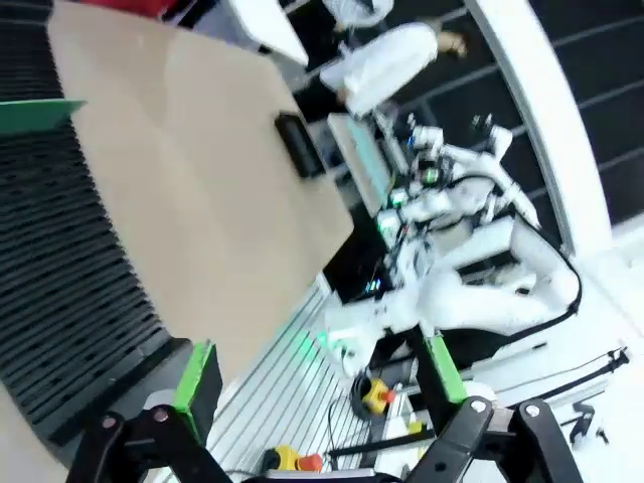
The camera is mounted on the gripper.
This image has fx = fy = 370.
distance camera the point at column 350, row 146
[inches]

84.7

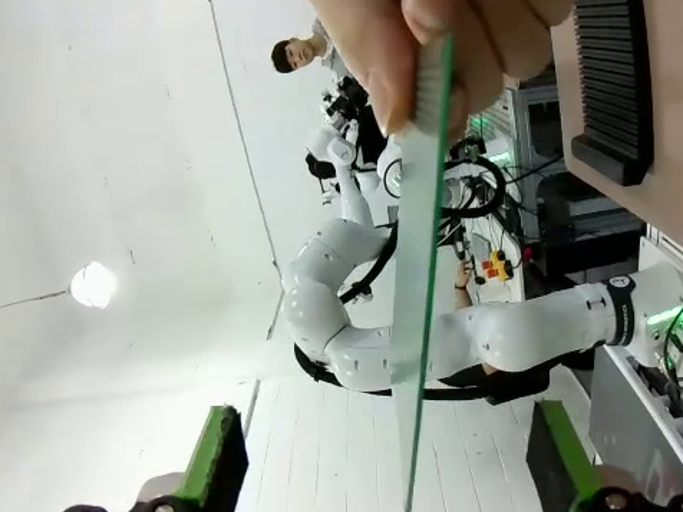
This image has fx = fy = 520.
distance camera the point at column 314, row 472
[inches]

131.4

